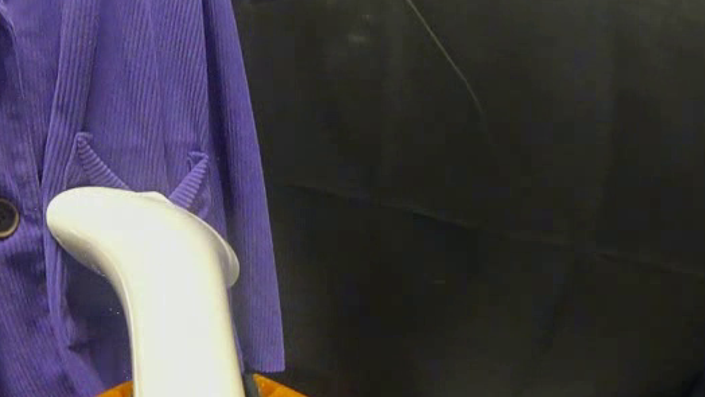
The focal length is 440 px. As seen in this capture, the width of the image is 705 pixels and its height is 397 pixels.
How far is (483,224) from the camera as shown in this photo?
0.564 meters

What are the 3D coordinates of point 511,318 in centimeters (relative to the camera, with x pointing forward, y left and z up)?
(56.0, -23.0, -17.9)

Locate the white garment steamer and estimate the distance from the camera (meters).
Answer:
(172, 365), 0.107 meters

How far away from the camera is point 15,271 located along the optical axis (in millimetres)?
162

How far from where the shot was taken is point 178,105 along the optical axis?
0.779 feet

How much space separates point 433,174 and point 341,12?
311 millimetres

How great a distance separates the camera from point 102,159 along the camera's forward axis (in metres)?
0.200

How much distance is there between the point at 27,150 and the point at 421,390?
674mm

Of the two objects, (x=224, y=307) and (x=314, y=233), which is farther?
(x=314, y=233)

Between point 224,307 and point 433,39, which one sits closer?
point 224,307

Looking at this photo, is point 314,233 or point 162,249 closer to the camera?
point 162,249

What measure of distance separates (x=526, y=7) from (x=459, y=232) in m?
0.342

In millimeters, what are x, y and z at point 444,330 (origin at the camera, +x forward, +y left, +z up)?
(617, -147, -214)

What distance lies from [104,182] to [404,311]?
21.28 inches

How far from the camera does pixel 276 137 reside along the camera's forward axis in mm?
731

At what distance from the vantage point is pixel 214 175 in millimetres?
262

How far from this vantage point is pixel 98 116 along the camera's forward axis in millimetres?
197

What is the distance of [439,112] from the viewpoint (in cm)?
57.4
